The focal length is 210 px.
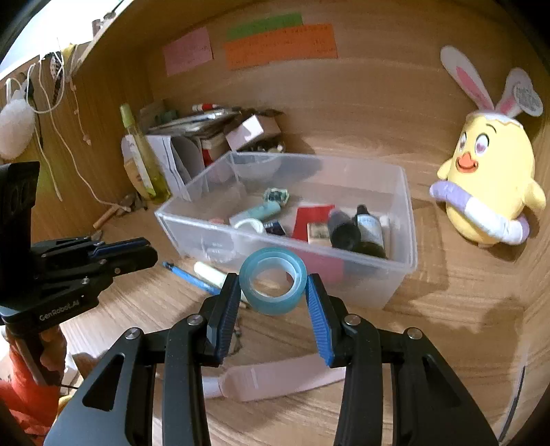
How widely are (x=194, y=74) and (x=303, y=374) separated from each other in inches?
21.07

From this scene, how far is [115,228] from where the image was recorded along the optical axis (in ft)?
1.186

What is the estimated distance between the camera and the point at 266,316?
0.634 ft

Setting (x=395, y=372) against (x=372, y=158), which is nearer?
(x=395, y=372)

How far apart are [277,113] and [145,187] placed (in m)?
0.313

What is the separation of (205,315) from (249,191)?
290 mm

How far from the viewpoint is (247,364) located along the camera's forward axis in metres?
0.157

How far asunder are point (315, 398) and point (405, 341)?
0.113 metres

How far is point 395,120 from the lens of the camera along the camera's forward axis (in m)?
0.266

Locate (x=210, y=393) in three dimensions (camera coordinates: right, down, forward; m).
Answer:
(-0.048, 0.131, 0.126)

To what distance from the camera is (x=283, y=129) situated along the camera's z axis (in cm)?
37.1

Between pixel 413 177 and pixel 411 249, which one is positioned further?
pixel 413 177

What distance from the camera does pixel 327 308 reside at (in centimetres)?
8.5

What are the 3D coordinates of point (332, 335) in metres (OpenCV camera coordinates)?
(0.023, 0.040, 0.070)

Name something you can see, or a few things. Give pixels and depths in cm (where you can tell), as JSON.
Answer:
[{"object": "blue pen", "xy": [193, 278], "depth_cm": 23.4}, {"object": "blue tape roll", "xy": [273, 280], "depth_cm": 21.9}, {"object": "pink tube", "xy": [272, 377], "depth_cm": 13.5}, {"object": "clear plastic bin", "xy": [395, 274]}, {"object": "yellow chick plush", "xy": [488, 192]}]

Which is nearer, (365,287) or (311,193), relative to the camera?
(365,287)

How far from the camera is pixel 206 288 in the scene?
0.223m

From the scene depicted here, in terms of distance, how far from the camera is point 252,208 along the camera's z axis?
0.325 meters
